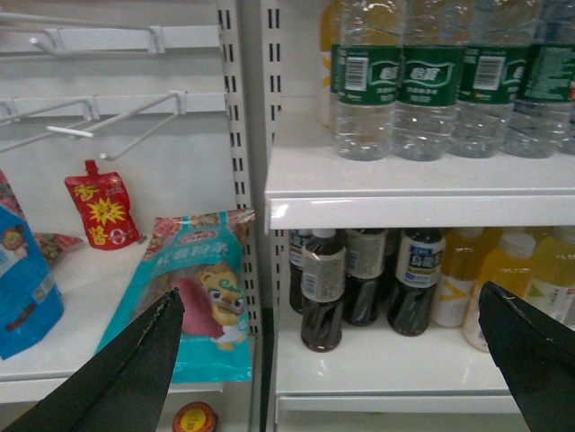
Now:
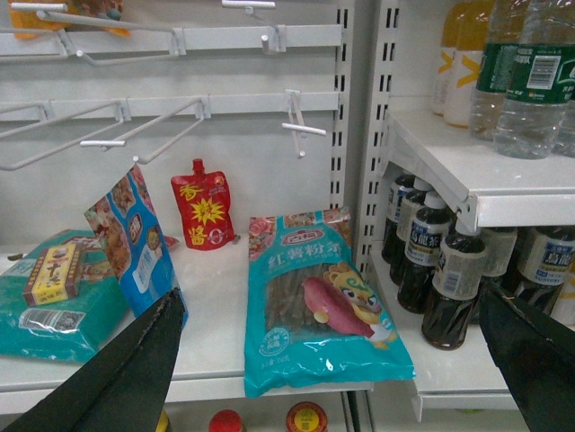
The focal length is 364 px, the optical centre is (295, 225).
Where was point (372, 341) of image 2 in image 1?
[218, 342]
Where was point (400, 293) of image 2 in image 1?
[290, 295]
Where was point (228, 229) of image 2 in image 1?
[132, 230]
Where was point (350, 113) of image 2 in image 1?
[250, 114]
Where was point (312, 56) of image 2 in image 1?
[197, 57]
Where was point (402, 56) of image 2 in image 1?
[289, 56]
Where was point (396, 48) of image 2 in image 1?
[282, 48]
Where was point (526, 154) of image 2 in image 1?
[360, 155]
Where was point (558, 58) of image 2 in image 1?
[366, 59]
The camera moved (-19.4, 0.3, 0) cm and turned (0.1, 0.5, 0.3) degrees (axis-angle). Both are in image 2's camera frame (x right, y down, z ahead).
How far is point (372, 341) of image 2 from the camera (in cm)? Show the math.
Match in image 1: (218, 342)
Lens distortion: small
Corrected for the turn = (218, 342) rotated by (-0.1, -0.5, -0.3) degrees = (215, 343)
Parallax in x = 215 - 372 = -157 px
Pixels from centre = 215 - 295 = -80 px
Depth = (focal length × move right - pixels from centre × move ahead) / parallax = (364 × (-19.4) - (-80) × 0) / (-157) = (-7061.6 - 0) / (-157) = -7061.6 / (-157) = 45.0 cm
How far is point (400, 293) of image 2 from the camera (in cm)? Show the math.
Match in image 1: (290, 295)
Lens distortion: small
Corrected for the turn = (290, 295) rotated by (-0.1, -0.5, -0.3) degrees = (287, 296)
Parallax in x = 287 - 400 = -113 px
Pixels from centre = 287 - 295 = -8 px
Depth = (focal length × move right - pixels from centre × move ahead) / parallax = (364 × (-19.4) - (-8) × 0) / (-113) = (-7061.6 - 0) / (-113) = -7061.6 / (-113) = 62.5 cm
